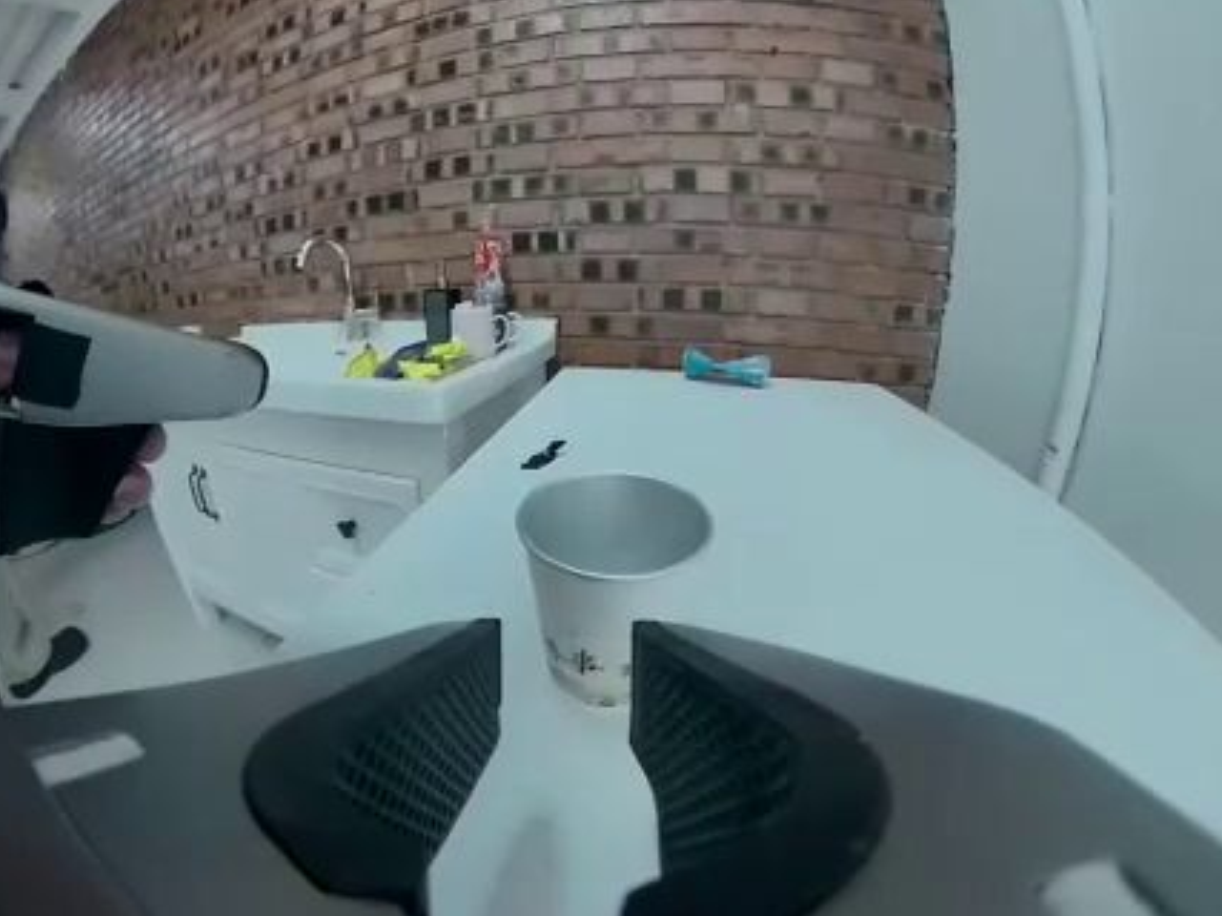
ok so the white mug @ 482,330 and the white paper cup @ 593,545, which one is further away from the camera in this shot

the white mug

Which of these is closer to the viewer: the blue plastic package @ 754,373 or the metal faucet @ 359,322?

the blue plastic package

